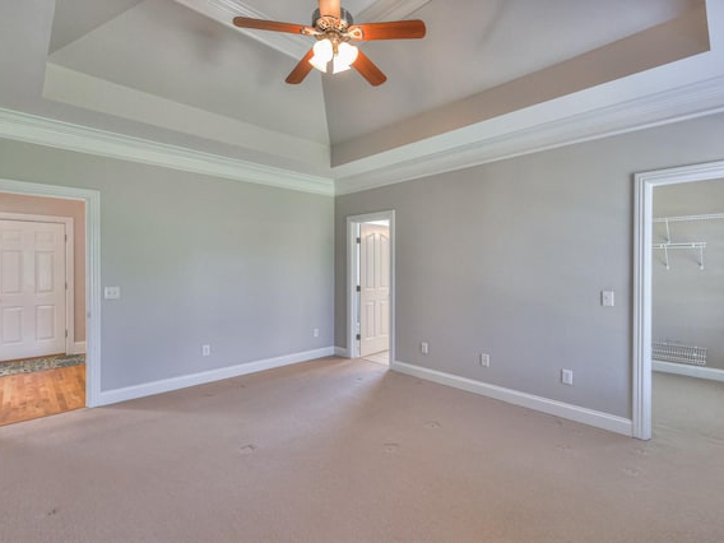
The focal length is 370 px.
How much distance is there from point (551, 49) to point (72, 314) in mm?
7156

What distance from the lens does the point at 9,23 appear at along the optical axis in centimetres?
212

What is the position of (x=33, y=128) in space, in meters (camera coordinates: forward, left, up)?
(3.31, 2.90, 1.27)

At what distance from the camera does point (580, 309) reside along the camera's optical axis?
3.24 m

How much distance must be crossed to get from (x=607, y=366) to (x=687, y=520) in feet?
4.19

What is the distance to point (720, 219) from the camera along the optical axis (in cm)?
427

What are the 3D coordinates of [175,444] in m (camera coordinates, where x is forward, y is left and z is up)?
(2.93, 1.47, -1.36)

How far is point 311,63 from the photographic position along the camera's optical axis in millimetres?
2294

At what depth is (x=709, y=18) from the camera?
72.4 inches

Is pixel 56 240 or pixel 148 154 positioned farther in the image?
pixel 56 240

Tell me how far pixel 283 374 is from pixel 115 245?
93.8 inches

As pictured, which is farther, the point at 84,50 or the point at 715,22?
the point at 84,50

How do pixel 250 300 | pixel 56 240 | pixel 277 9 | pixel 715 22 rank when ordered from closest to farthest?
pixel 715 22
pixel 277 9
pixel 250 300
pixel 56 240

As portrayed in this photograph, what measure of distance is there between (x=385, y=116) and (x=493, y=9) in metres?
1.43

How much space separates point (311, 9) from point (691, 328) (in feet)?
18.1

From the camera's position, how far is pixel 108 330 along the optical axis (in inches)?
148

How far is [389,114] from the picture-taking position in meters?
3.71

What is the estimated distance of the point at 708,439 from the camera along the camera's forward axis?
2.87m

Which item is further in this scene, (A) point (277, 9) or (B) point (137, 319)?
(B) point (137, 319)

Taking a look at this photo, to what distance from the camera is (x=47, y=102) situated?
297 centimetres

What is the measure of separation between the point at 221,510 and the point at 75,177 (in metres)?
3.30

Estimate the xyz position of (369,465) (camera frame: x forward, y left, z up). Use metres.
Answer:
(2.58, -0.05, -1.37)

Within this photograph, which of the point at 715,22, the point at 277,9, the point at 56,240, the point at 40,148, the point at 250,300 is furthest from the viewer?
the point at 56,240
